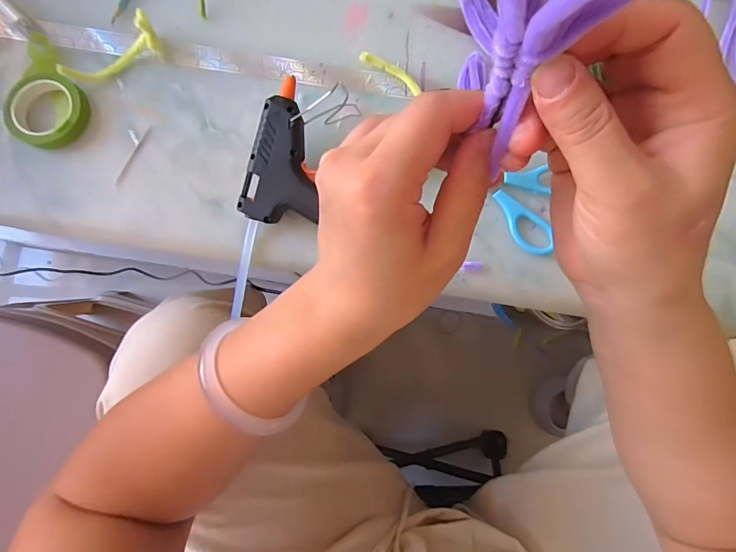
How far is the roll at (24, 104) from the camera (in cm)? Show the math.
Endpoints: (2, 111), (90, 111)
Actual size ~ 7.4 cm
Size in pixels = 90 - 2 = 88 px
Focal length ~ 400 px
Depth = focal length * actual size / size in pixels = 400 * 7.4 / 88 = 33.6 cm
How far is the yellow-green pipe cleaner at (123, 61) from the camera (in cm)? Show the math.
Endpoints: (65, 77), (148, 19)
Actual size ~ 8.5 cm
Size in pixels = sqrt((148 - 65)**2 + (77 - 19)**2) = 101 px
Depth = focal length * actual size / size in pixels = 400 * 8.5 / 101 = 33.7 cm
